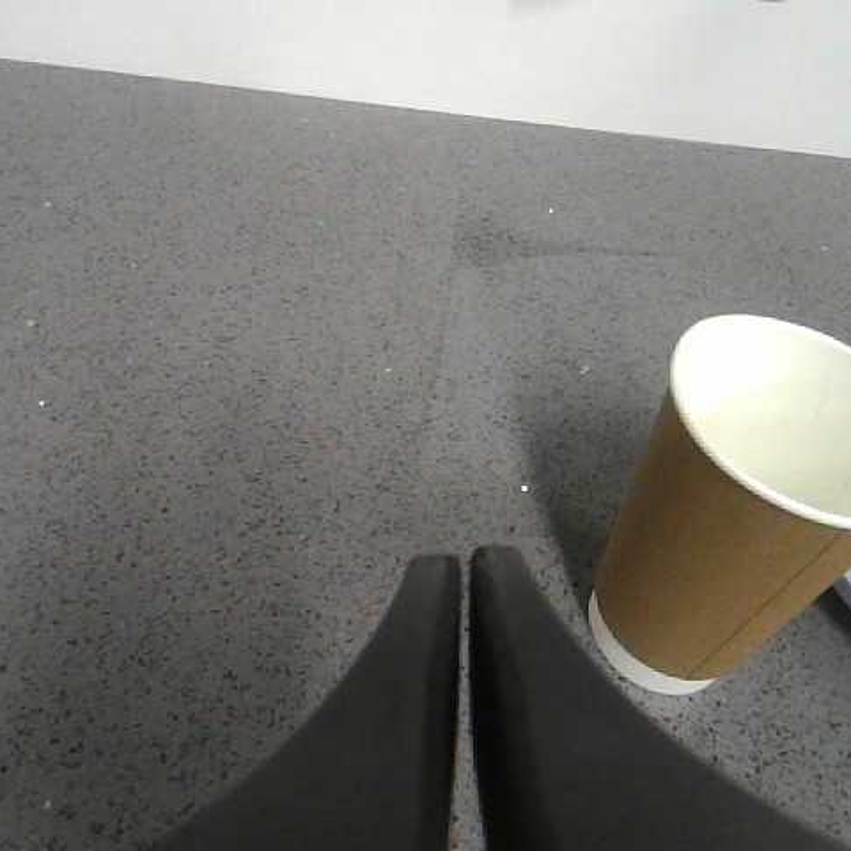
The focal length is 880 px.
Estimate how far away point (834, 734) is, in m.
0.341
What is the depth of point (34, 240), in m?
0.445
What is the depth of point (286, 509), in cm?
35.9
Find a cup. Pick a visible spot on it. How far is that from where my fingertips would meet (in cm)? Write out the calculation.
Where the fingertips would meet: pixel (464, 608), depth ≈ 12.0 cm
Cup: pixel (791, 452), depth ≈ 32.3 cm
Forward = object depth − fingertip depth = 32.3 − 12.0 = 20.3 cm
Right of the fingertips ≈ 12.0 cm
Down from the fingertips ≈ -0.7 cm
Total distance = √(forward² + right² + down²) = √(20.3² + 12.0² + (-0.7)²) = 23.6 cm
